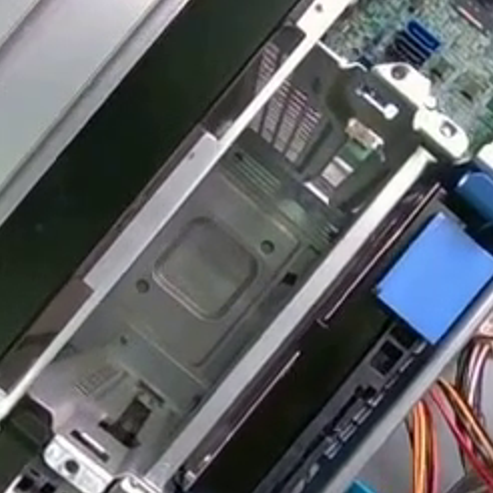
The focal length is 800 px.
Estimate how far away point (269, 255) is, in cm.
34.7
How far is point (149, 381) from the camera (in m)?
0.34
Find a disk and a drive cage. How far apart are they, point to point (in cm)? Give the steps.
Disk: pixel (309, 427), depth: about 19.8 cm
Drive cage: pixel (211, 285), depth: about 34.7 cm
Offset in the image plane: about 5.2 cm
Depth offset = 34.7 - 19.8 = 14.9 cm
Distance = sqrt(offset in the image plane^2 + depth offset^2) = sqrt(5.2^2 + 14.9^2) = 15.8 cm
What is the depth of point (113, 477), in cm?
19.2
